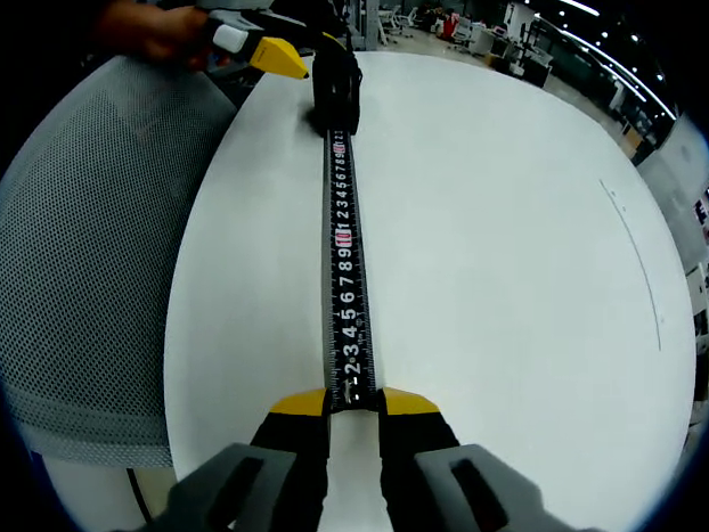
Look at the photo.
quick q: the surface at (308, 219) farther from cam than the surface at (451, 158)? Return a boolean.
False
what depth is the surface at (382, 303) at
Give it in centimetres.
14.9 centimetres
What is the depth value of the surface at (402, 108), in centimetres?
25.6 centimetres
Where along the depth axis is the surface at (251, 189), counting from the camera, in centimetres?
19.5 centimetres
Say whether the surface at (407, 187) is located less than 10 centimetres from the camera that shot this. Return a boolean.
False
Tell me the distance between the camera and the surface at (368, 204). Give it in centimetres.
18.3 centimetres
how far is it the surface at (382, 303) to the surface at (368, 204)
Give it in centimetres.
7.9 centimetres
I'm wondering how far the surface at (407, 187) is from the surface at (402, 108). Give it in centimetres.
15.1 centimetres
